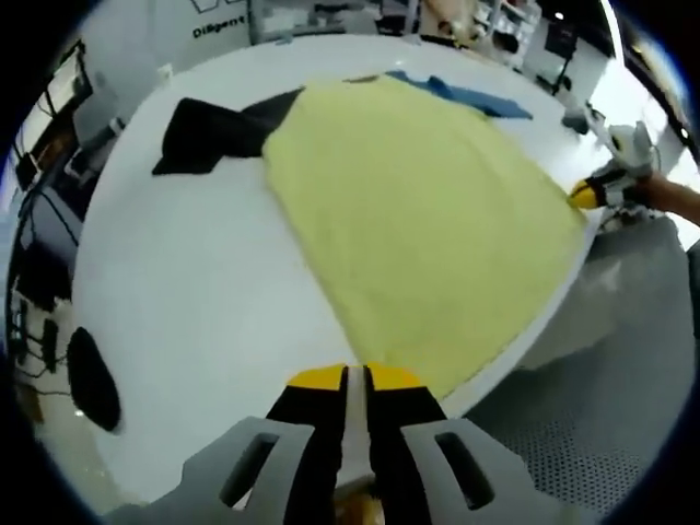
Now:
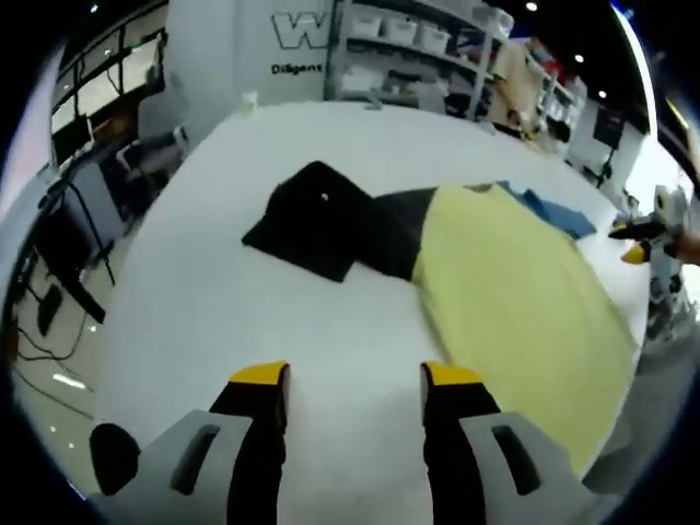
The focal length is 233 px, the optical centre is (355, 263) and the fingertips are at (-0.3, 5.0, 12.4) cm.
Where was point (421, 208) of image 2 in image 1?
[286, 106]
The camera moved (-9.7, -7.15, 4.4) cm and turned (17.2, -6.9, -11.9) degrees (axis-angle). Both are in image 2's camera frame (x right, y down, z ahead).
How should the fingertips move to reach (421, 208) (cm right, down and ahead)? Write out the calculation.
Match in image 1: (286, 106)
Lens distortion: too large to triangulate
Depth by eye ~ 25.9 cm
Right of the camera ~ 7.7 cm
Down from the camera ~ -6.4 cm
Offset = (right, down, depth) - fingertips = (7.7, -6.4, 25.9) - (-0.3, 5.0, 12.4) = (8.0, -11.4, 13.5) cm
Between the fingers? no
